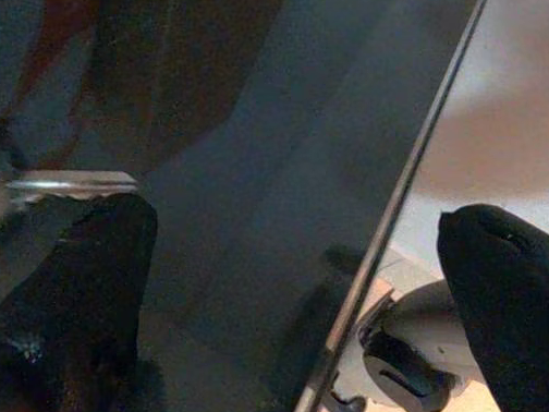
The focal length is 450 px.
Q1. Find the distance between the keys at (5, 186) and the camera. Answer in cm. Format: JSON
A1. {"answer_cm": 10.3}

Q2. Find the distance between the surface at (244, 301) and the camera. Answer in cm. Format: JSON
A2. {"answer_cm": 11.8}

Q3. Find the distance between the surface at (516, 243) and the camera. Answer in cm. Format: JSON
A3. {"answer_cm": 8.1}

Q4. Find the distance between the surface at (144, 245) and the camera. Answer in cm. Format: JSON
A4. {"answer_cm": 8.7}

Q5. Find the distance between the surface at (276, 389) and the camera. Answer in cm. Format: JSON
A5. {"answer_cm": 10.8}

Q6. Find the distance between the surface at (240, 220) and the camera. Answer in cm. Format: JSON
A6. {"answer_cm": 13.5}

